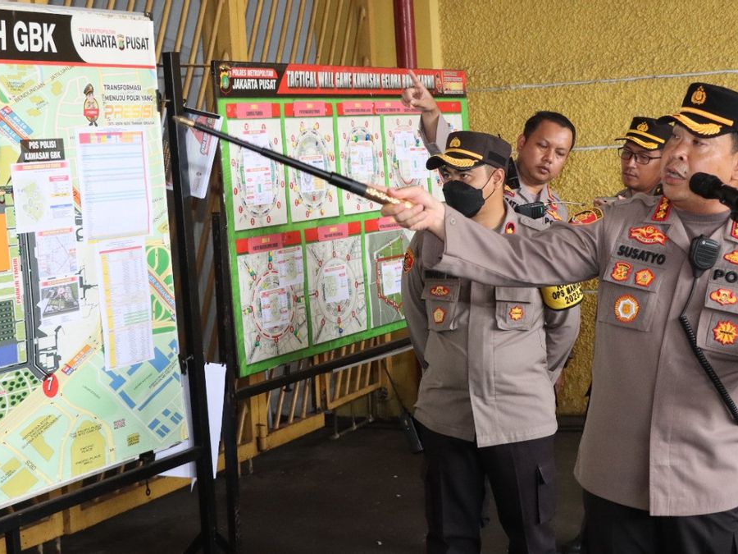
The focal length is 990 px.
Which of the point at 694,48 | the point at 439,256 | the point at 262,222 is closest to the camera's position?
the point at 439,256

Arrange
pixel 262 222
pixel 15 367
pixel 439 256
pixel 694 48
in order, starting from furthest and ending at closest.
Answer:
pixel 694 48 → pixel 262 222 → pixel 15 367 → pixel 439 256

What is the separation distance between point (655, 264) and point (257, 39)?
11.5ft

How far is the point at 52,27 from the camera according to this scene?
290 centimetres

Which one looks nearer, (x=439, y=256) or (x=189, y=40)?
(x=439, y=256)

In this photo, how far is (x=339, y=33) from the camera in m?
5.72

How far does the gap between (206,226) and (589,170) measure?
2.36 meters

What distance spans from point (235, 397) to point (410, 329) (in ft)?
2.98

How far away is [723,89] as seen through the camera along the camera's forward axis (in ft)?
6.98

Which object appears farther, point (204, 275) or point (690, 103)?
point (204, 275)

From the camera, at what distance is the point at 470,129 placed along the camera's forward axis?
6036mm

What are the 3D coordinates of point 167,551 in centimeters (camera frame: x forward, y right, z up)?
(409, -83, -113)

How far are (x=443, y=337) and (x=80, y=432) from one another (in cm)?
114

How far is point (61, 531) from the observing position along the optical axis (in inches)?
166

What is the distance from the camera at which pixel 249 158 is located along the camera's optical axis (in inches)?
162

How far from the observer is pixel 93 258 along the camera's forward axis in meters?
3.02

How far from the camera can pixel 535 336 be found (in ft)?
10.1

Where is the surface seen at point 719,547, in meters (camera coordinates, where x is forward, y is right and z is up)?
(2.16, 0.77, -0.60)

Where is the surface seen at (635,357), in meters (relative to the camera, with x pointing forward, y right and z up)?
(2.19, 0.60, -0.18)

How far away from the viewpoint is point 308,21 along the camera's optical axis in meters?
5.54

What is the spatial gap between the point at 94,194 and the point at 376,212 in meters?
2.01

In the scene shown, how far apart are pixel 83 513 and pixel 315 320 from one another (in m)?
1.29

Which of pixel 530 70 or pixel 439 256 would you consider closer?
pixel 439 256
